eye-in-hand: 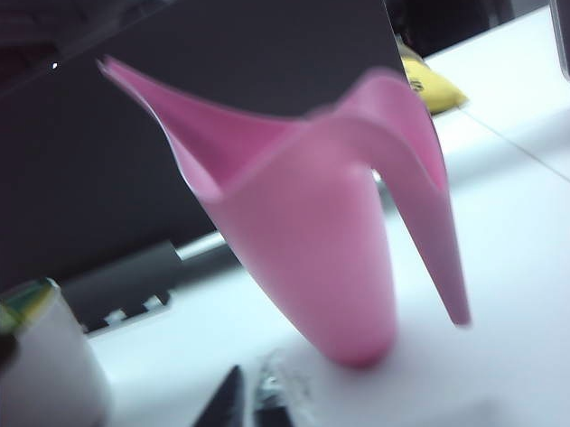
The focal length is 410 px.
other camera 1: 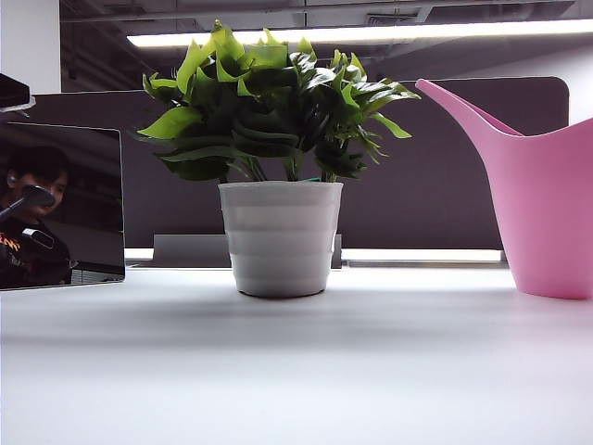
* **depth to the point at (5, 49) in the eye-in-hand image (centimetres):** 408
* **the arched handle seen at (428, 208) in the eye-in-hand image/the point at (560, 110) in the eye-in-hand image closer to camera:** arched handle seen at (428, 208) in the eye-in-hand image
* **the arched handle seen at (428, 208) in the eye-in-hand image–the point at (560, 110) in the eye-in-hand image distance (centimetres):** 49
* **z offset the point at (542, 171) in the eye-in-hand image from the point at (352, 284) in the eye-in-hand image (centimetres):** 17
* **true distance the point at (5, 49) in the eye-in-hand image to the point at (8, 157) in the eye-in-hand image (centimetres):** 443
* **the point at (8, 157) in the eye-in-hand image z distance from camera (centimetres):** 65
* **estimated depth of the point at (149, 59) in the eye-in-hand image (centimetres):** 57
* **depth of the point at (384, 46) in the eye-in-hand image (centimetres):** 54
